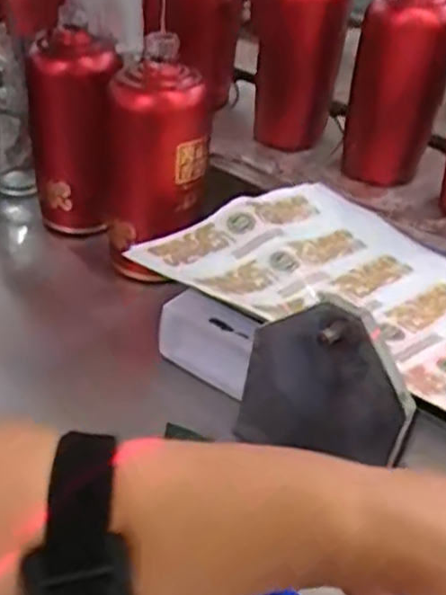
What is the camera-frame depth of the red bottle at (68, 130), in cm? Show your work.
Edge pixels: (76, 26), (56, 232)
Physical size across the line of sight ~ 18.5 cm
Apparent size = sqrt((76 - 56)**2 + (232 - 26)**2) = 207 px
Focal length ~ 710 px
Distance = focal length * physical size / apparent size = 710 * 18.5 / 207 = 63.5 cm
